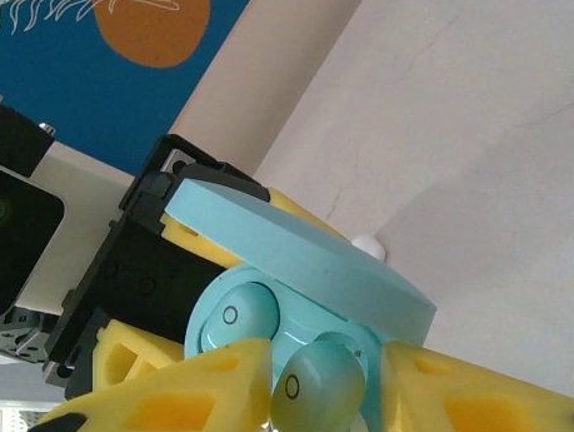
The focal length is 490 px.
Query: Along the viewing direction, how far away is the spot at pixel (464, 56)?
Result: approximately 53.4 centimeters
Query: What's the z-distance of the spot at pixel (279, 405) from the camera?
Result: approximately 8.7 centimeters
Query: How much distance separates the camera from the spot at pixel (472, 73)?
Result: approximately 51.8 centimeters
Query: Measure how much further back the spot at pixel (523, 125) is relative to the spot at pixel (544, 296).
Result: approximately 6.7 centimeters
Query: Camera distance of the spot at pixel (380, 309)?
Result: approximately 8.1 centimeters
